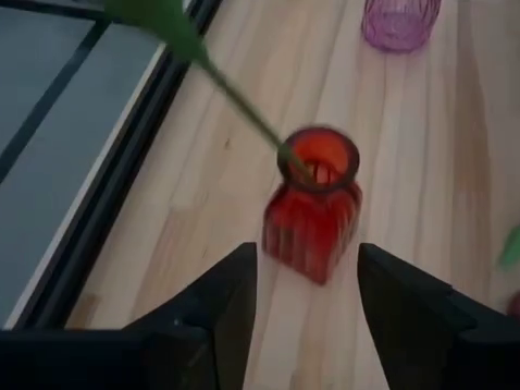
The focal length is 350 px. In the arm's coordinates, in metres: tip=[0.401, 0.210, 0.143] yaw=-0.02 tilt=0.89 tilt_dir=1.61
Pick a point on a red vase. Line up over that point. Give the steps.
Red vase: pixel (310, 222)
Where the gripper would land: (312, 338)
Offset right in the picture ≈ 0.001 m
Offset up in the picture ≈ 0.049 m
Picture right, in the arm's axes = (cos(yaw), sin(yaw)) = (cos(-0.02), sin(-0.02)) = (1.000, -0.020)
Picture up, in the arm's axes = (-sin(yaw), cos(yaw)) = (0.020, 1.000)
Move = offset right * picture right + offset up * picture up = 0.001 * (1.000, -0.020) + 0.049 * (0.020, 1.000) = (0.002, 0.049) m
New position = tip + move = (0.401, 0.210) + (0.002, 0.049) = (0.403, 0.259) m
Distance to move = sqrt(0.002^2 + 0.049^2) = 0.049 m
Already lined up (within 0.02 m)? 0.049 >= 0.02, so no
